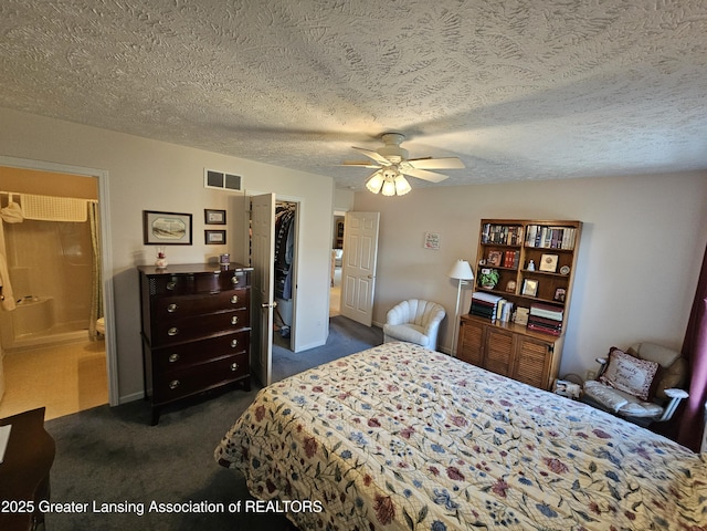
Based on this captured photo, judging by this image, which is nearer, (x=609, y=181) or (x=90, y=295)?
(x=609, y=181)

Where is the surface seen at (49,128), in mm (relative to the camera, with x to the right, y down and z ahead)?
(-2187, -981, 2125)

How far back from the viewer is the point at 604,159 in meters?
2.35

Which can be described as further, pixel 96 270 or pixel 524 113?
pixel 96 270

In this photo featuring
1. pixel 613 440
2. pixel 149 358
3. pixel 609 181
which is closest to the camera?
pixel 613 440

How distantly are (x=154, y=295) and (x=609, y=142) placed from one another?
341 centimetres

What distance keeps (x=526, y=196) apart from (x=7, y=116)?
4.61 metres

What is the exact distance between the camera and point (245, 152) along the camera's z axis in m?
2.82

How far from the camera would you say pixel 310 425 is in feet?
5.02

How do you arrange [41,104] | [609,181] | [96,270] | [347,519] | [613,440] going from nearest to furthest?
[347,519] → [613,440] → [41,104] → [609,181] → [96,270]

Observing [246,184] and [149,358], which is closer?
[149,358]

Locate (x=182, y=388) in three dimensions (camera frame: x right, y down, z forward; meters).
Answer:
(-1.47, 1.06, 2.55)

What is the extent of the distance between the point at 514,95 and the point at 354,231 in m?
4.00

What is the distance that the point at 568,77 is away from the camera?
1.19m

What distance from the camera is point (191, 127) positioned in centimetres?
216

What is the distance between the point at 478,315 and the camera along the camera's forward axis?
3631 mm

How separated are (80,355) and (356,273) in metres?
3.89

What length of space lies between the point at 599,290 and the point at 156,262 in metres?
4.35

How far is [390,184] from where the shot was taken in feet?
6.85

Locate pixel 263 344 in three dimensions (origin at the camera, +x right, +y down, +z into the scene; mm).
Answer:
(-921, 808, 3025)

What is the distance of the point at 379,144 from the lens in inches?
88.8

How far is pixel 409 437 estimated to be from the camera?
1.50 m

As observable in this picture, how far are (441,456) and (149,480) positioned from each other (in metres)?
1.89
